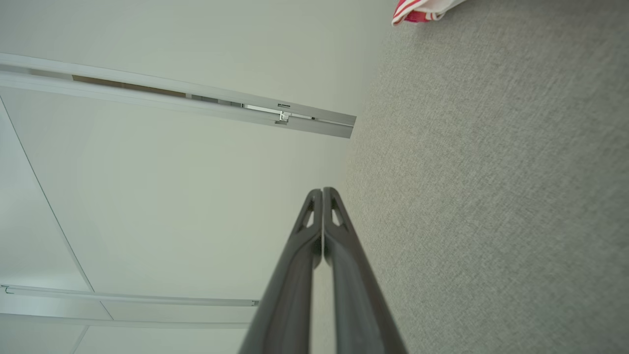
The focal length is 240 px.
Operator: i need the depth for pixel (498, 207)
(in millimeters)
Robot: 143 mm
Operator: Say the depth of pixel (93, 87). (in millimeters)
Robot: 608 mm
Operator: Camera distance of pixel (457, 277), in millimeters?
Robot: 164 mm
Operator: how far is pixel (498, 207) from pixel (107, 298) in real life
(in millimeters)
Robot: 1499 mm
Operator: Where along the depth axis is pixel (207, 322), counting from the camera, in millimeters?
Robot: 1237 mm
